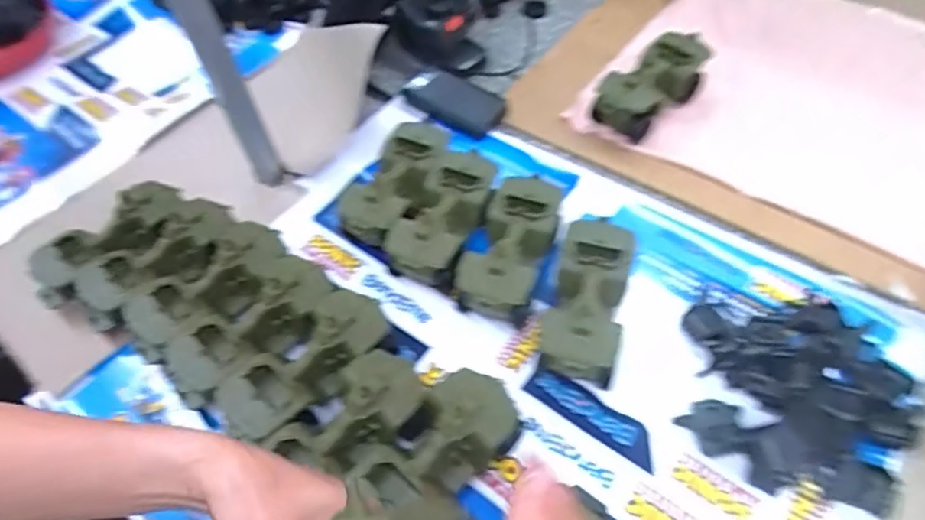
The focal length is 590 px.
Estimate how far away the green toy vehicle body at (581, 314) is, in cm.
62.6
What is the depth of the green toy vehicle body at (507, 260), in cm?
67.3
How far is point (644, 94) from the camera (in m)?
0.776
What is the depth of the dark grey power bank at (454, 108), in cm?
88.2
